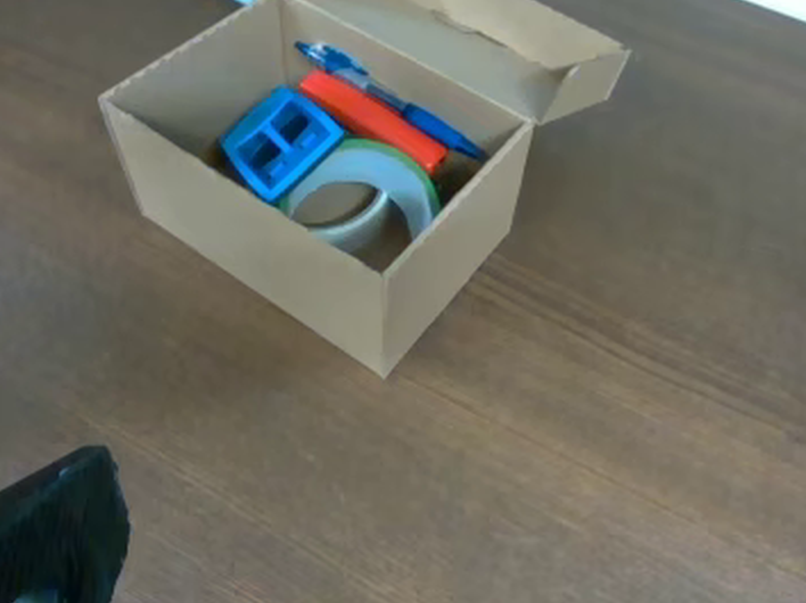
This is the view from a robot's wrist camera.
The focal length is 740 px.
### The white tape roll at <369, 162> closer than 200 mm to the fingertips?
no

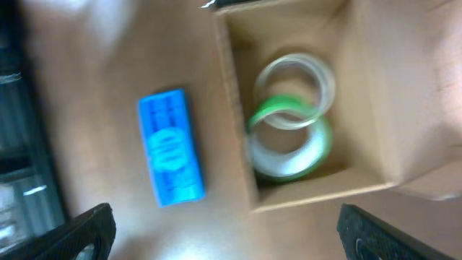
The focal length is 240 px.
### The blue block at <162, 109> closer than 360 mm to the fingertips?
yes

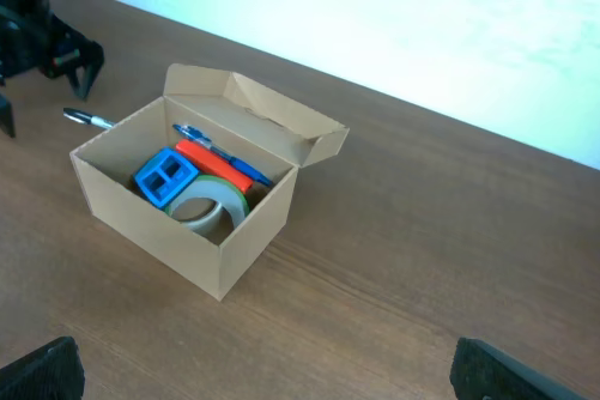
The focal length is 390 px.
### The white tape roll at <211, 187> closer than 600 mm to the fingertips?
yes

